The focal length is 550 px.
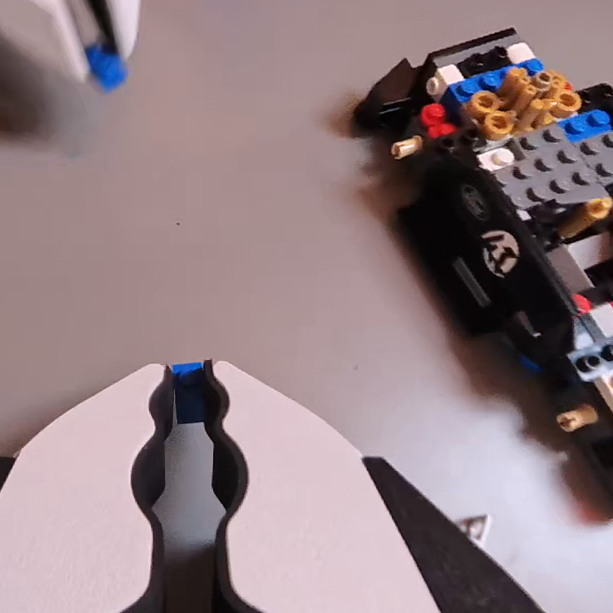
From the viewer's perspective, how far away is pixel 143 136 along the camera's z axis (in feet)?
0.62

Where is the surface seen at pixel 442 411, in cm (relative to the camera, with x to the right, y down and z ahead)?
(3.8, 3.3, 16.9)

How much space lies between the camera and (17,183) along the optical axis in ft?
0.56

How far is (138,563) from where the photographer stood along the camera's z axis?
67 mm

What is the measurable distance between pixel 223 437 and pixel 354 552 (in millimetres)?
33

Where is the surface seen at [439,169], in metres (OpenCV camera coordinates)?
(0.036, -0.037, 0.183)

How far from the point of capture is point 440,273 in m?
0.19

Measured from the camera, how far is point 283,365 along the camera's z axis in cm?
16.4

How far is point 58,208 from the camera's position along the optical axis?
169 millimetres

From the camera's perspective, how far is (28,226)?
16.4 centimetres

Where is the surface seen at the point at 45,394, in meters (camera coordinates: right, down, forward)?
(-0.074, 0.025, 0.141)

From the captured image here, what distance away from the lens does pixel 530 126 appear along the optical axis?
0.19 metres

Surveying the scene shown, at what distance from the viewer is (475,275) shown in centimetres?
18.1
